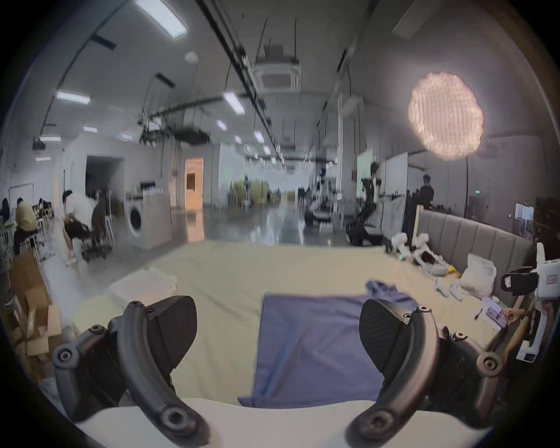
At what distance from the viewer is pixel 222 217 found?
529.1 centimetres

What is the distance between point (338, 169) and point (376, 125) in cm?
324.3

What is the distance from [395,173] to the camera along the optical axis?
2738 mm

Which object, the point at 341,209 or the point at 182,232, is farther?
the point at 341,209

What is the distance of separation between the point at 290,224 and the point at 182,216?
11.906ft

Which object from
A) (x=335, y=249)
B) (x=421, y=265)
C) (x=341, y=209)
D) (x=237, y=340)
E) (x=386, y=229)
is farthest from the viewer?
(x=341, y=209)

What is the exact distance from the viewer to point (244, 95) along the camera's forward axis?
382.1 centimetres

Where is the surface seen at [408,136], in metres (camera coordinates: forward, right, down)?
(5.813, 6.378, -4.418)

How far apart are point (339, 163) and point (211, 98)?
512.5cm

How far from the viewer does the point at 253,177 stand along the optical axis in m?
7.55

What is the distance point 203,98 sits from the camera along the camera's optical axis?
5.25m

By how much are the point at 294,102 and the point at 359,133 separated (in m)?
3.24

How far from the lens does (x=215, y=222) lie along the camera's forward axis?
4.40 metres

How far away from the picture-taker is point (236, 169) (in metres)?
7.32

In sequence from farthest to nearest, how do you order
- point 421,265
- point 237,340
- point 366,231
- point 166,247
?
1. point 366,231
2. point 166,247
3. point 421,265
4. point 237,340

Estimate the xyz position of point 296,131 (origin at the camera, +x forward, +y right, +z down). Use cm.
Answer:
(736.8, 78.1, -465.7)

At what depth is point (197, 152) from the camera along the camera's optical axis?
21.535 ft

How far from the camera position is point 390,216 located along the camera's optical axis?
9.913 ft

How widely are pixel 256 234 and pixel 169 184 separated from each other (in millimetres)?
5781

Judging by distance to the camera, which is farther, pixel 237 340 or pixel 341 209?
pixel 341 209

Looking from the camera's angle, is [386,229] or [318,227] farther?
[318,227]

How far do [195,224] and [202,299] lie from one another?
3928 millimetres

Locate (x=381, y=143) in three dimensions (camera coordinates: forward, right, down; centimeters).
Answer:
(628.2, 476.0, -383.7)
